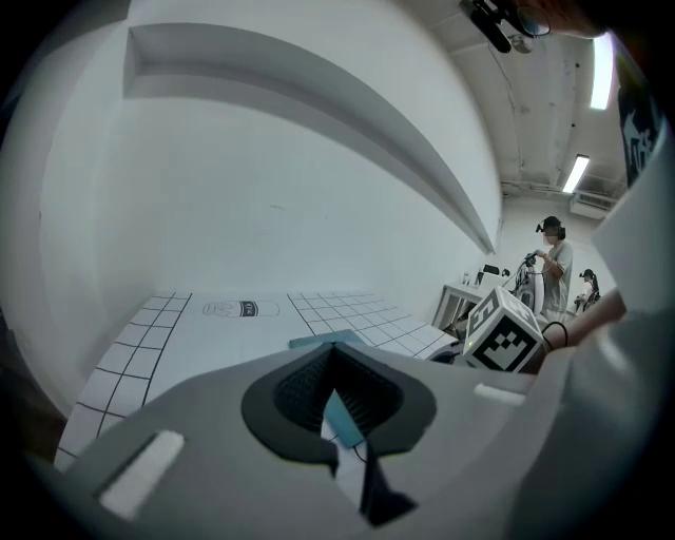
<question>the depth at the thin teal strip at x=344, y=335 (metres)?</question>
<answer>0.357 m.</answer>
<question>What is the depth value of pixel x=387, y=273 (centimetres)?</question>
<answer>81.8 cm.</answer>
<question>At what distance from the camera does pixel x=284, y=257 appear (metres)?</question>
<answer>0.505 m.</answer>
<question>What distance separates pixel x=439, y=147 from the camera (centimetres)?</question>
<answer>57.5 cm.</answer>
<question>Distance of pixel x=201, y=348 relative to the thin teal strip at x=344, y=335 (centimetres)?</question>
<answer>29.4 cm.</answer>
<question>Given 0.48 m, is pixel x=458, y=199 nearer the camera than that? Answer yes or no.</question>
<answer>No.</answer>
